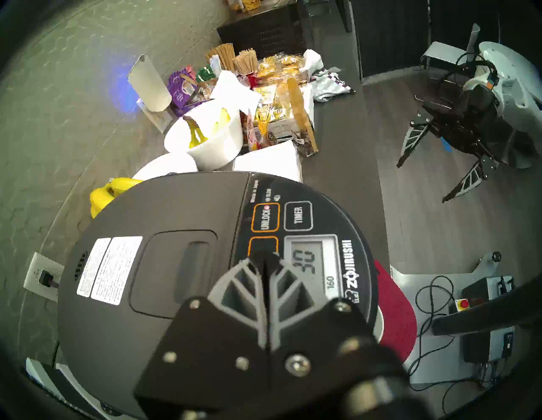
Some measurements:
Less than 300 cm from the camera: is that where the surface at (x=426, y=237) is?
yes
